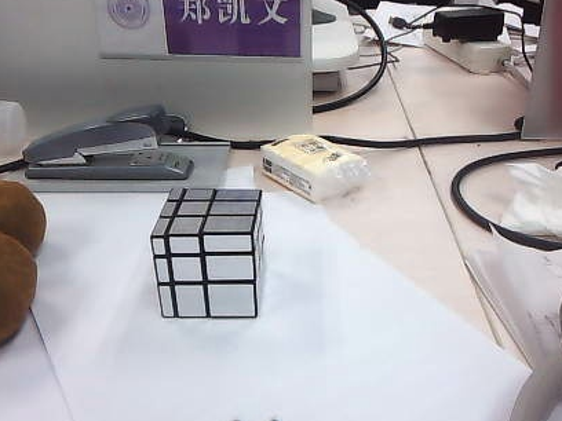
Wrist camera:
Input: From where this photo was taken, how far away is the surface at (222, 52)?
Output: 565 mm
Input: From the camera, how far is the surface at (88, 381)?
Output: 335 mm
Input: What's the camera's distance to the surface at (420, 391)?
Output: 321 mm
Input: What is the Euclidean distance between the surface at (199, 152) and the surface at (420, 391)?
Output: 324 mm
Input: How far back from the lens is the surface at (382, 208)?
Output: 490 mm
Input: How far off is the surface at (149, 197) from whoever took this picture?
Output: 512 mm
